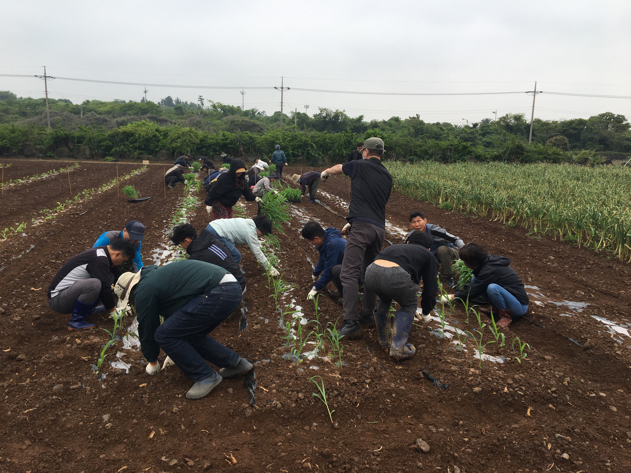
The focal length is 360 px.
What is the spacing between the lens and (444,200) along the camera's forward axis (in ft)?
34.9

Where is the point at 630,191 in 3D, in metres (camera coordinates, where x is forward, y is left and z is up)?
(9.18, -7.98, 1.14)

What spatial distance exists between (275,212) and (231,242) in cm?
270

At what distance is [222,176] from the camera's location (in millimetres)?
5094

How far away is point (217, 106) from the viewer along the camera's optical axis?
53094 millimetres

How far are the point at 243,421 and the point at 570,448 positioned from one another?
1.99 metres

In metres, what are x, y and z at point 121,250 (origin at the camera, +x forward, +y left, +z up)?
(3.35, 1.80, -0.13)

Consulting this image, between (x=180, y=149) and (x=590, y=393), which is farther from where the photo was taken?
(x=180, y=149)

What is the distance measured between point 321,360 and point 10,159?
26.2 metres

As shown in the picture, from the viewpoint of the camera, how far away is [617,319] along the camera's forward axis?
148 inches

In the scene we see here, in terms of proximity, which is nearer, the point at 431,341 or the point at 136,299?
the point at 136,299

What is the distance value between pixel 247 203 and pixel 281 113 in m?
32.6

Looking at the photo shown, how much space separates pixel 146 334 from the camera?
252 cm

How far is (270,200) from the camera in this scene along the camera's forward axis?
714 cm

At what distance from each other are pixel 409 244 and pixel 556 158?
27.6m

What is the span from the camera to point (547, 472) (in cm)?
201

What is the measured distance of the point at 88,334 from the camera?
3312mm

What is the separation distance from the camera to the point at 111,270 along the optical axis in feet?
12.3

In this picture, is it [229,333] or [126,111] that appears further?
[126,111]

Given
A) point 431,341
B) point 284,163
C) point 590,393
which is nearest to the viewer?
point 590,393

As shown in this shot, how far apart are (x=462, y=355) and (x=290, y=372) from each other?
144cm

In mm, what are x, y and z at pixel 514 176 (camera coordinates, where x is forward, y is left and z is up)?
(12227, -6704, 2008)

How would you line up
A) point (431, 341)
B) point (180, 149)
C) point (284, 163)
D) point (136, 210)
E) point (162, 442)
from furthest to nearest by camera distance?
point (180, 149) → point (284, 163) → point (136, 210) → point (431, 341) → point (162, 442)
